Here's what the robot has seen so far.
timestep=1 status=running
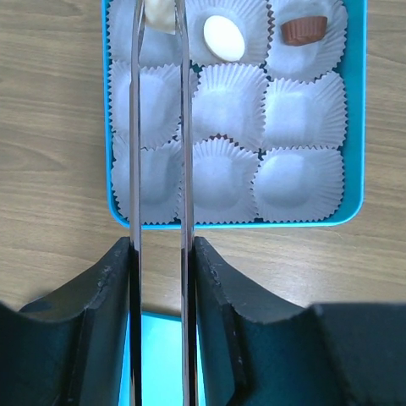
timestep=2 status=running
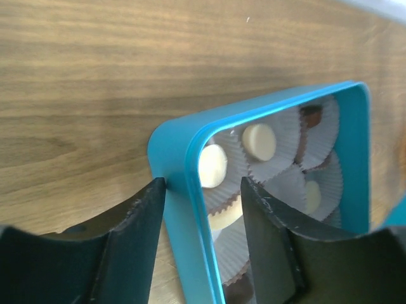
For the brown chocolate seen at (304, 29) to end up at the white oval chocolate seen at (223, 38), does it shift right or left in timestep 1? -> left
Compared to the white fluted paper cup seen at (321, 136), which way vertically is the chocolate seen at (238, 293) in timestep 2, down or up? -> down
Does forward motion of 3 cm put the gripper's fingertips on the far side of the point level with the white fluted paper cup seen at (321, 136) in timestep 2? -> no
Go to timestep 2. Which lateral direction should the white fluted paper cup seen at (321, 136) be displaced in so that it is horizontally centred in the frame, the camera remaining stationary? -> left
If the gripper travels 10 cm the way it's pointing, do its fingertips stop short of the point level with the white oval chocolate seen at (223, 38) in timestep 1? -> yes
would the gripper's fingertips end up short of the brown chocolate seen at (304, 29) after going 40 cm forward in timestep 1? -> no
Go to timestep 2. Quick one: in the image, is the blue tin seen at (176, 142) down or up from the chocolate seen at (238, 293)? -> up
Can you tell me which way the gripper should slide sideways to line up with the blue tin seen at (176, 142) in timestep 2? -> left
